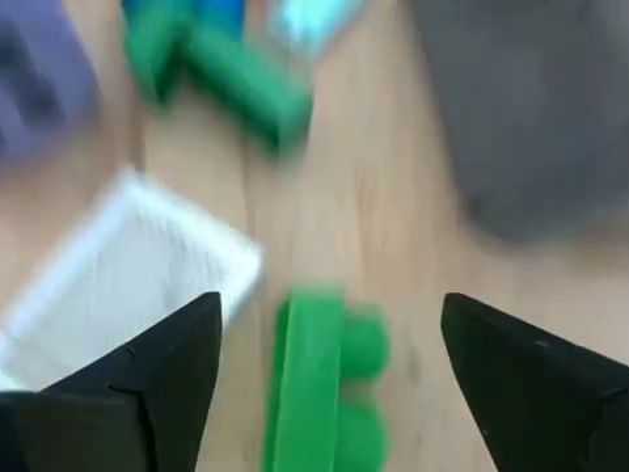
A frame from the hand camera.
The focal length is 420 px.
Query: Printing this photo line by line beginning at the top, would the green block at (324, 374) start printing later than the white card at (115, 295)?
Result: yes
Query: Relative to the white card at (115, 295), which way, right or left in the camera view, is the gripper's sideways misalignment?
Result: right
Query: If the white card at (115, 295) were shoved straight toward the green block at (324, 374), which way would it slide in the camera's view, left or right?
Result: right
